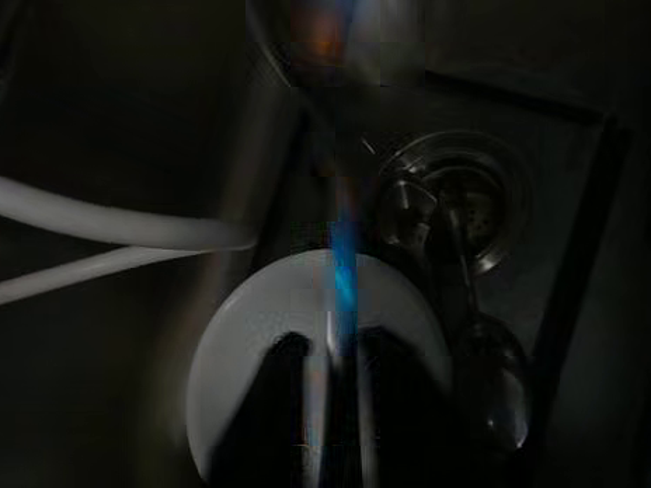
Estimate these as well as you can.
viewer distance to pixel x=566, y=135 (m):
0.353
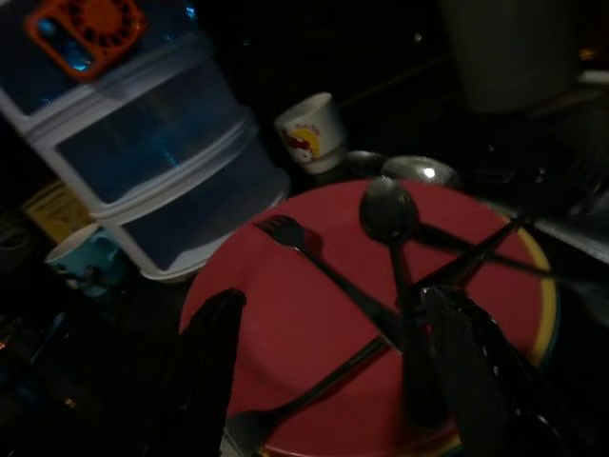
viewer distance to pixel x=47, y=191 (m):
0.558
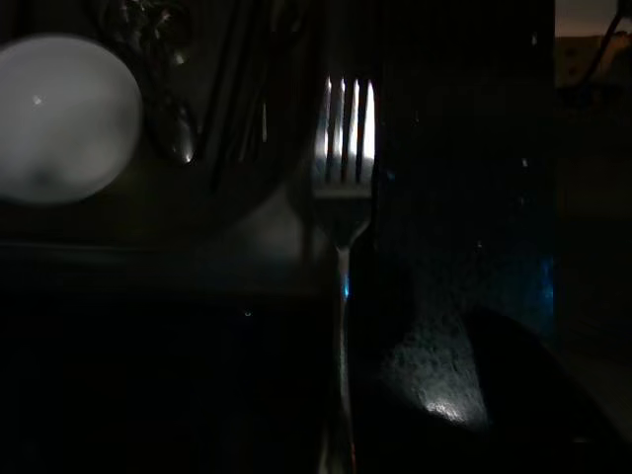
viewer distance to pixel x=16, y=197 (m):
0.327
